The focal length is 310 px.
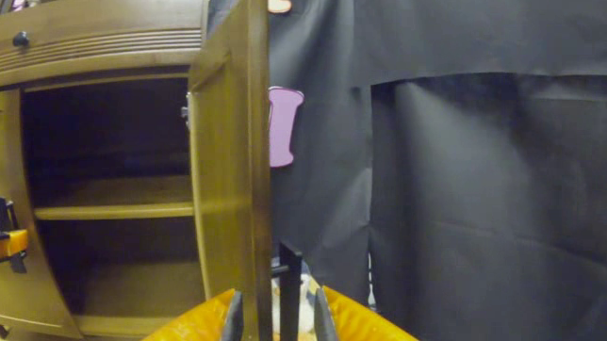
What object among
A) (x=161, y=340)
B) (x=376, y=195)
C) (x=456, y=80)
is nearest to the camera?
(x=161, y=340)

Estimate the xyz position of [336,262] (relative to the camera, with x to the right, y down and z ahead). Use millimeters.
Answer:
(125, 383, 1070)

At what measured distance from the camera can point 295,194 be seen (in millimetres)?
1043

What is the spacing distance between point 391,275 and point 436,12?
94.2 centimetres

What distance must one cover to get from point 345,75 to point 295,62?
0.666ft

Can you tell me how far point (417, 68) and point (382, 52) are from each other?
7.70 inches

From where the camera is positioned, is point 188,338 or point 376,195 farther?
point 376,195

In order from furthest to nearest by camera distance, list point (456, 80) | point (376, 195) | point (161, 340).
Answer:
point (376, 195) → point (456, 80) → point (161, 340)

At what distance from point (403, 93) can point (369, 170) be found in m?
0.354

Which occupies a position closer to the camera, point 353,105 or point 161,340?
point 161,340

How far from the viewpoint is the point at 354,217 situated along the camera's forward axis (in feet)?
3.525

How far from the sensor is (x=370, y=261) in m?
1.049

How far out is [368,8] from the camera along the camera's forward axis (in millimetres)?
1024

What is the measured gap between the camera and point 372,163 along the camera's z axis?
41.80 inches

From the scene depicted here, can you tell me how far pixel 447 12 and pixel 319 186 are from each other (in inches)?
30.70

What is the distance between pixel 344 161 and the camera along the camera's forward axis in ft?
3.556

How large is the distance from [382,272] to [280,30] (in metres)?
1.048

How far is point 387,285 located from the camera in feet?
3.060

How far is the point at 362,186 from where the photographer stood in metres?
1.084

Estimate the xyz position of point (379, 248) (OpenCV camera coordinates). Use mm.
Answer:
(266, 302, 996)

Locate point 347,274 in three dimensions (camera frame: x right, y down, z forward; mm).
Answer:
(168, 436, 1057)

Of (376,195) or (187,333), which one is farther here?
(376,195)

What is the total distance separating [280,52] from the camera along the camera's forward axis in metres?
1.007
